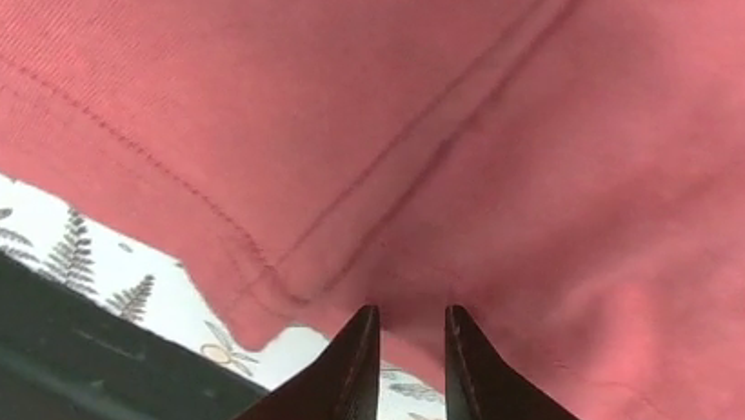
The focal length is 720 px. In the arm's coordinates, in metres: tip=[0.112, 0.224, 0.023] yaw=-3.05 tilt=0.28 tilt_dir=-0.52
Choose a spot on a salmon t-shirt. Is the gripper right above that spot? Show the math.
Salmon t-shirt: at (620, 68)
Spot straight below the gripper: (418, 295)
Offset right in the image ≈ 0.031 m
Offset up in the image ≈ 0.058 m
Image right, in the arm's axes = (cos(yaw), sin(yaw)) = (cos(-3.05), sin(-3.05)) = (-0.996, -0.091)
Image up, in the arm's axes = (-sin(yaw), cos(yaw)) = (0.091, -0.996)
Move = offset right × image right + offset up × image up = 0.031 × (-0.996, -0.091) + 0.058 × (0.091, -0.996) = (-0.026, -0.061) m
New position = tip + move = (0.112, 0.224) + (-0.026, -0.061) = (0.086, 0.163) m
Distance to move = √((-0.026)² + (-0.061)²) = 0.066 m
Lined up (within 0.02 m)? 0.066 ≥ 0.02, so no
